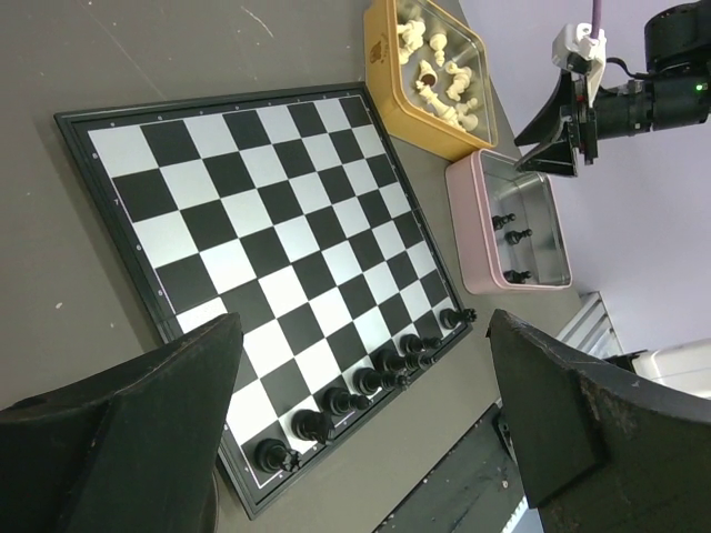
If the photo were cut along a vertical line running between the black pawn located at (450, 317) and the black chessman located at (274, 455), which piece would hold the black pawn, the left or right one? right
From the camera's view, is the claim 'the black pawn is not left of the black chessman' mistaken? no
